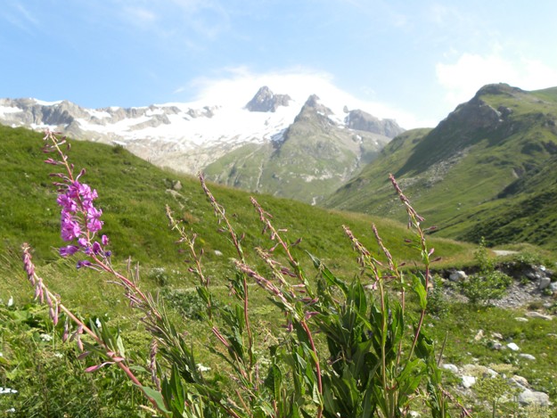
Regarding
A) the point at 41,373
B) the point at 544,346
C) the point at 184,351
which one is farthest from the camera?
the point at 544,346

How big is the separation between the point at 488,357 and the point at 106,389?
9870mm

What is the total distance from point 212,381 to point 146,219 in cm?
1545

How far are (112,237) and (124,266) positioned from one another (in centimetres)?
530

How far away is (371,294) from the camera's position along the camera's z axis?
7.21 ft

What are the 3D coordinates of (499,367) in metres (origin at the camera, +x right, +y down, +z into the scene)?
(4.48, 3.22, 7.29)

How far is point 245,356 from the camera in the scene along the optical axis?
2248 mm

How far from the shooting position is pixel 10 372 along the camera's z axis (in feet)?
14.3

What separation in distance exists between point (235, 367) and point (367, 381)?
77 cm

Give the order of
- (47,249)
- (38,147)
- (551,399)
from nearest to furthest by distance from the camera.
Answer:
(551,399) → (47,249) → (38,147)

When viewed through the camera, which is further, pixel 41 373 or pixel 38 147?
pixel 38 147

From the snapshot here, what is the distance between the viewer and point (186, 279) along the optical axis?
44.2 ft

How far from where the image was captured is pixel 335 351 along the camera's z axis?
223cm

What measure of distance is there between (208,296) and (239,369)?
515mm

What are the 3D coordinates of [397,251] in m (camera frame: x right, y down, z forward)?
(8.01, 2.89, 24.52)

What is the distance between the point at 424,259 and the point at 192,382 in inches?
56.0

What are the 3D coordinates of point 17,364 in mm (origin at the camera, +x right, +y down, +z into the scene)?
(-3088, 1844, 4489)

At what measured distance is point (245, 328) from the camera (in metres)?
2.47

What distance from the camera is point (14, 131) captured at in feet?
76.7

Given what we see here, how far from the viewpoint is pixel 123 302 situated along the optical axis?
29.9 feet

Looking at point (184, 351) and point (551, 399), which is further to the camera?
point (551, 399)

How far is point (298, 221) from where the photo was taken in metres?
25.2

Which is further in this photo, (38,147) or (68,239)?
(38,147)
